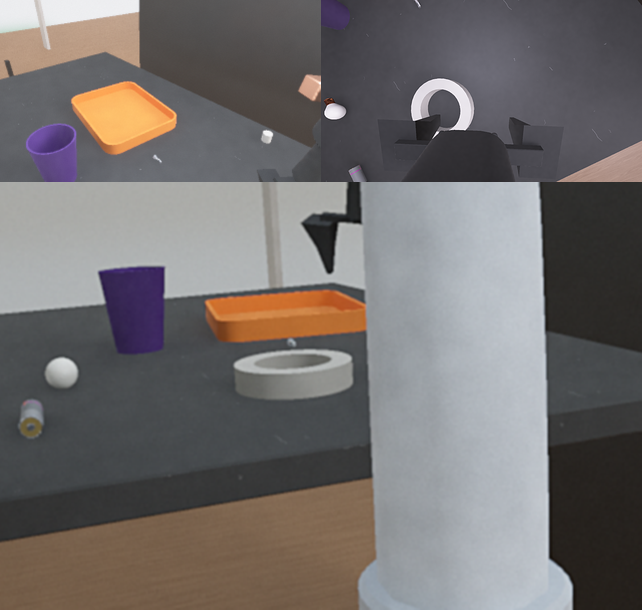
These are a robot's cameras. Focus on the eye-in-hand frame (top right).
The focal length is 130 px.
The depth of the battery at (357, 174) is 27.4 cm.
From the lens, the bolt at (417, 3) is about 25.6 cm away.
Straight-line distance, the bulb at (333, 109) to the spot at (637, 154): 157.0 cm.
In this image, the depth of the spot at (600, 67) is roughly 21.2 cm.
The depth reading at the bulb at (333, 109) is 26.8 cm.
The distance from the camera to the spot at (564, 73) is 22.0 cm.
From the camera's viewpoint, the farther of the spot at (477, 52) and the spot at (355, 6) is the spot at (355, 6).
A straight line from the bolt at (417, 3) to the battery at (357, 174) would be 37.2 cm long.
